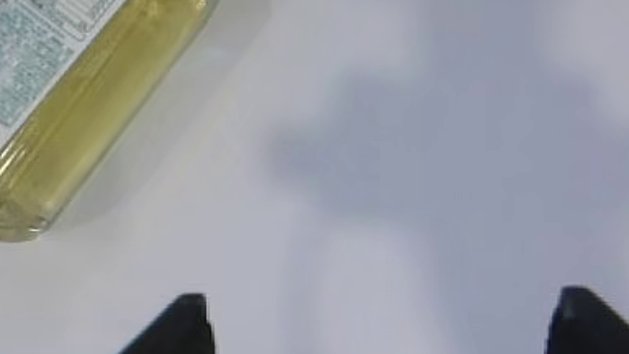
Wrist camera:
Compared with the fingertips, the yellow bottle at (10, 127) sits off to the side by 13.4cm to the left.
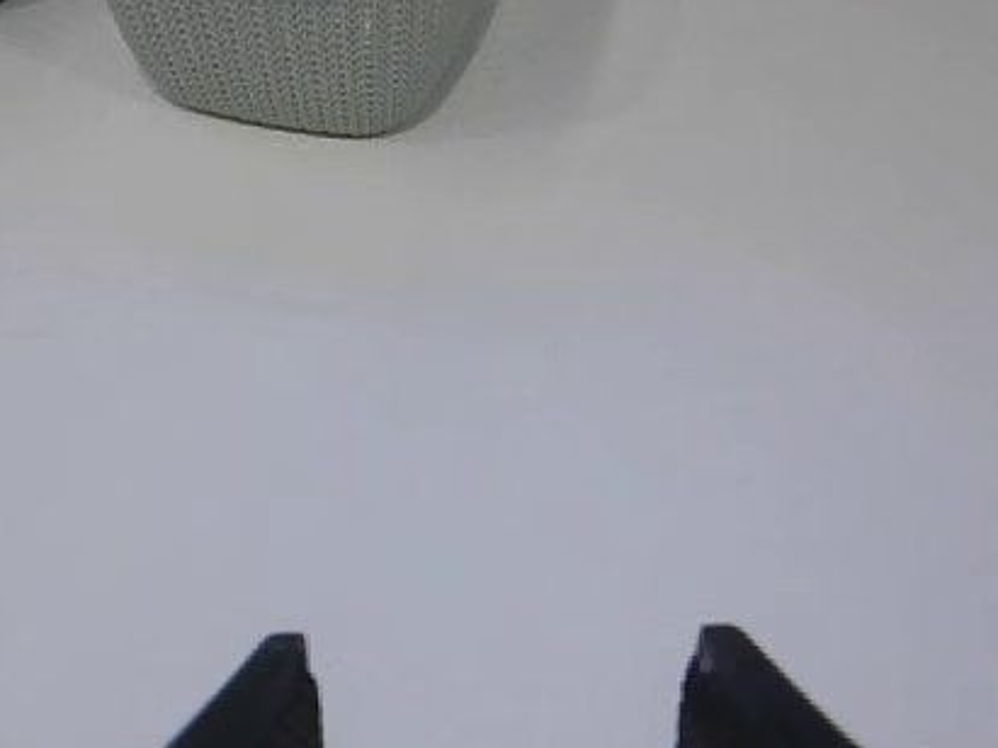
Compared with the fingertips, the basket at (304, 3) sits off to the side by 6.4cm to the left.
